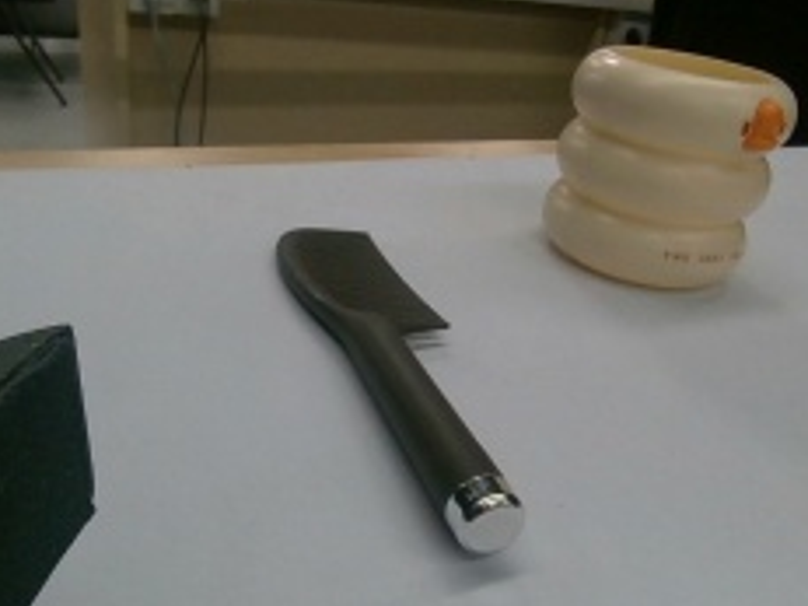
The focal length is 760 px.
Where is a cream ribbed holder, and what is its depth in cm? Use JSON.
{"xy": [683, 120], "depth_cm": 32.6}
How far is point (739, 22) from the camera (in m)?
1.275
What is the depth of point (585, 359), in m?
0.302
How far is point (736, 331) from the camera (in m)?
0.341
